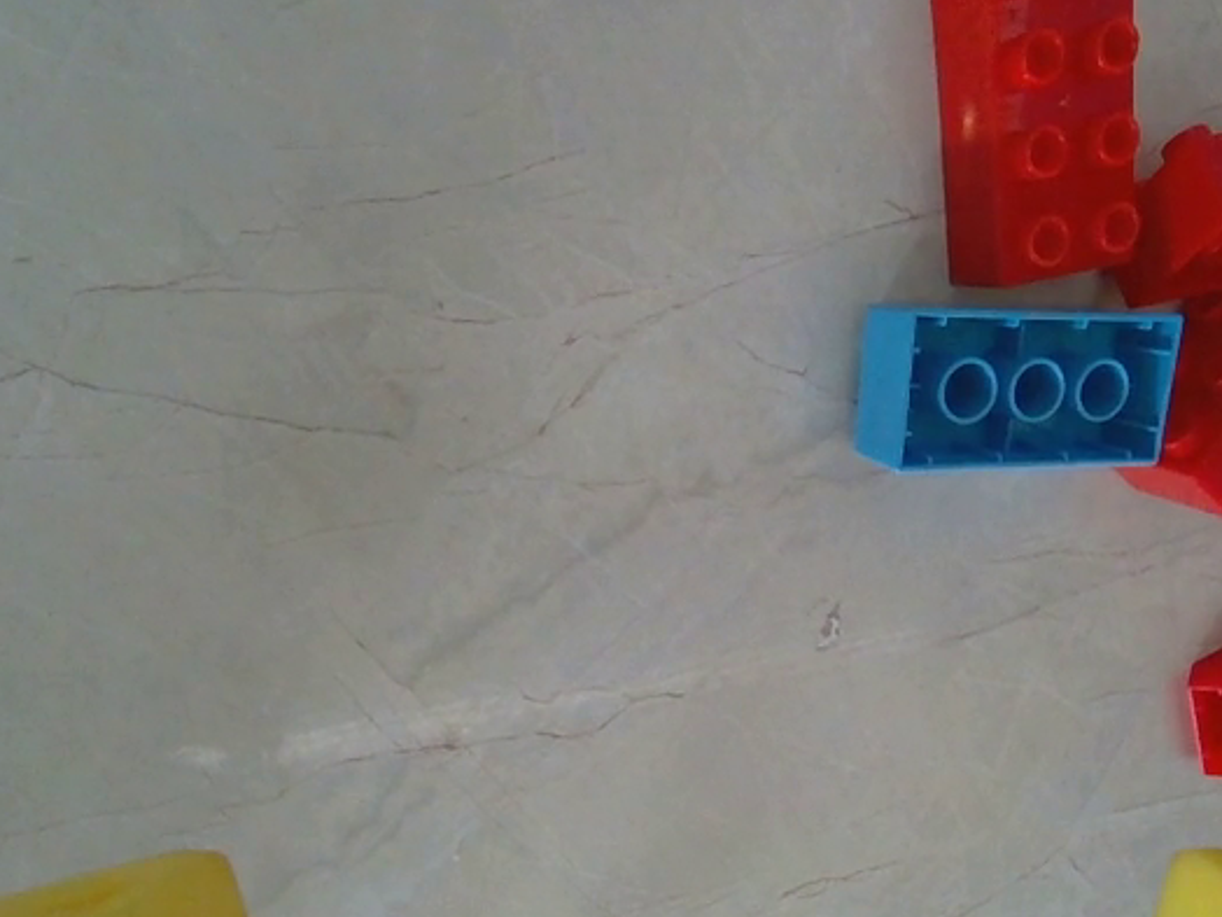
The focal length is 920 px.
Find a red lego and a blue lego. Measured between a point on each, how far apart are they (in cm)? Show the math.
Red lego: at (1034, 61), depth: about 16.5 cm
Blue lego: at (966, 388), depth: about 18.6 cm
Offset across the image: about 5.7 cm
Depth offset = 18.6 - 16.5 = 2.1 cm
Distance = sqrt(offset across the image^2 + depth offset^2) = sqrt(5.7^2 + 2.1^2) = 6.1 cm
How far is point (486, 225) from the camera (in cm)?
16.8
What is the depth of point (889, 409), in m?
0.182
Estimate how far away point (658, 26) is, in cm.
16.6
